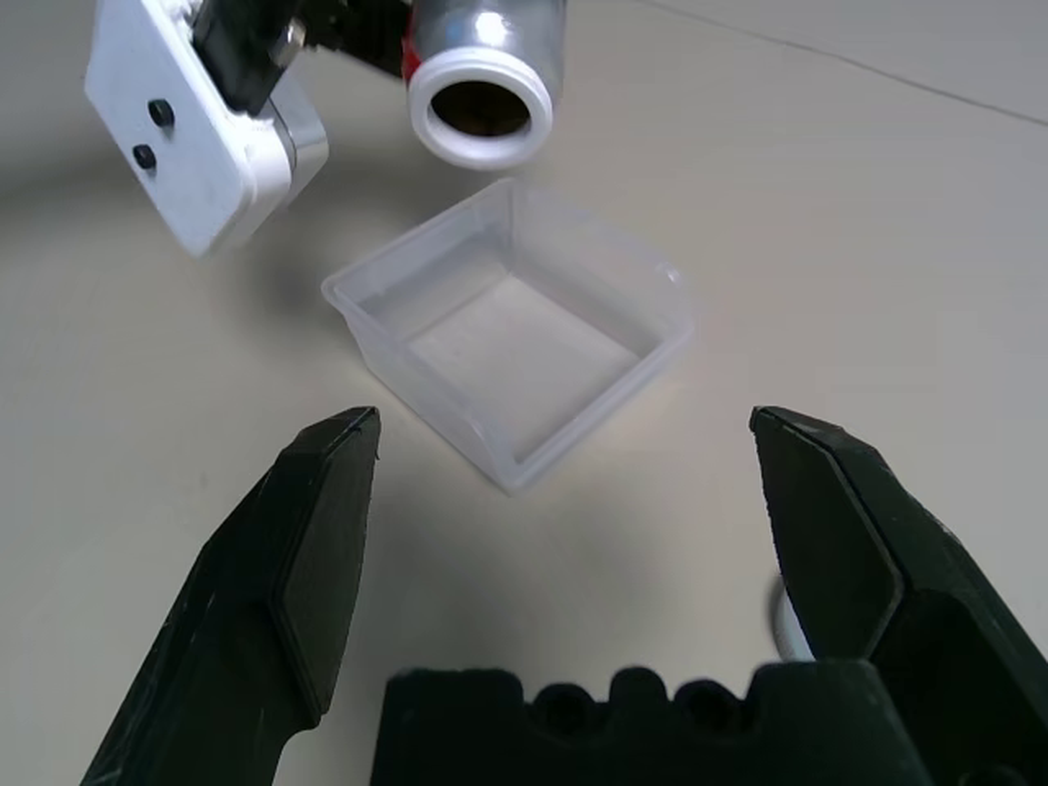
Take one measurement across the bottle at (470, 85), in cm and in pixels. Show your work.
Actual size ≈ 5.2 cm
Opposite edges: (406, 85), (560, 85)
Apparent size = 560 − 406 = 154 px
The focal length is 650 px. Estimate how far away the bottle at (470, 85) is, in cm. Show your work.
Distance from the camera = focal length × actual size / apparent size = 650 × 5.2 / 154 = 21.9 cm
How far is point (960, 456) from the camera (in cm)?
23.6
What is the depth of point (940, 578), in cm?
7.6
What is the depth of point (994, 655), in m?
0.068
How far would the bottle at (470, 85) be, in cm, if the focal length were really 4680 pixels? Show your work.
Distance from the camera = focal length × actual size / apparent size = 4680 × 5.2 / 154 = 158.0 cm
